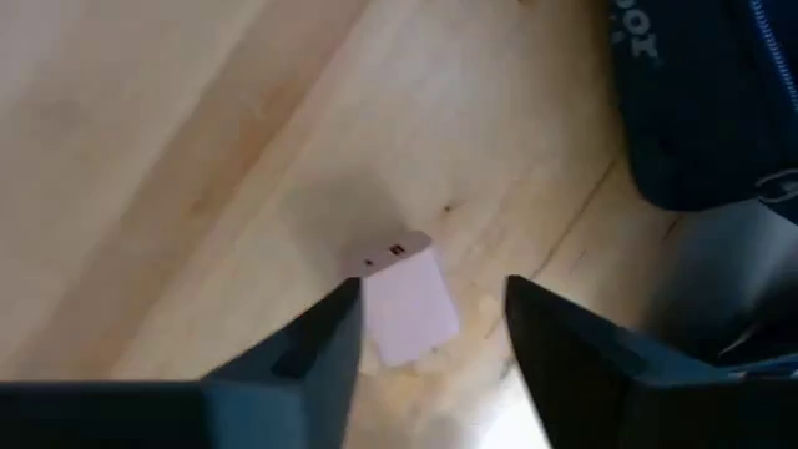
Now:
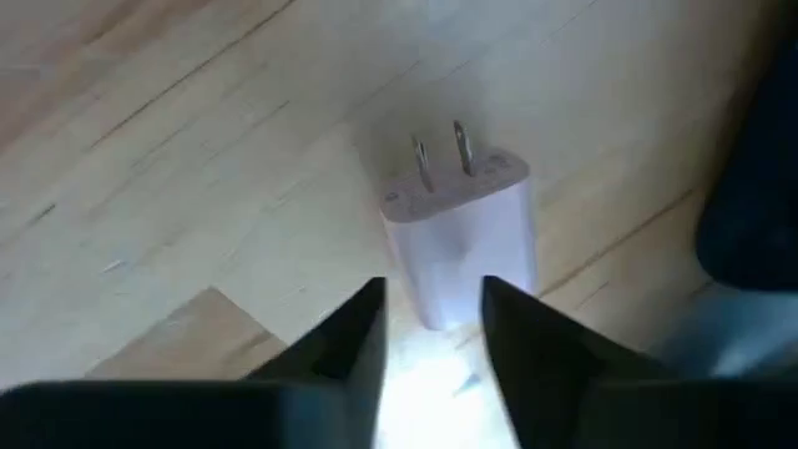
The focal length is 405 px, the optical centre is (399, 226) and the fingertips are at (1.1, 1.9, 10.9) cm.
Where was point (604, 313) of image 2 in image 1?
[594, 277]
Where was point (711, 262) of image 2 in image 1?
[661, 198]
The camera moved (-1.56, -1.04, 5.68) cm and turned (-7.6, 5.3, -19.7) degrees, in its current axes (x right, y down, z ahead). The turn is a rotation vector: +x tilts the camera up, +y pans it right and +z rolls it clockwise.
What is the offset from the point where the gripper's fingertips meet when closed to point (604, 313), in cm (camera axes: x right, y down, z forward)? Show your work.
Match in image 1: (594, 277)
Lens distortion: small
With the camera's turn undone = (594, 277) rotated by (7.6, -5.3, 19.7) degrees = (530, 276)
Shift in x = 530 - 604 = -74 px
Pixels from centre = 530 - 399 = 131 px
Depth = (focal length * move right - pixels from centre * move ahead) / shift = (405 * (-1.56) - 131 * 5.68) / (-74) = (-631.8 - 744.08) / (-74) = -1375.88 / (-74) = 18.6 cm
Right of the camera = (x - centre x) * depth / focal length = (604 - 399) * 18.6 / 405 = 9.4 cm
Down from the camera = (y - centre y) * depth / focal length = (313 - 226) * 18.6 / 405 = 4.0 cm
From the fingertips = (right, down, depth) - fingertips = (9.4, 4.0, 18.6) - (1.1, 1.9, 10.9) = (8.3, 2.1, 7.7) cm
Between the fingers? no
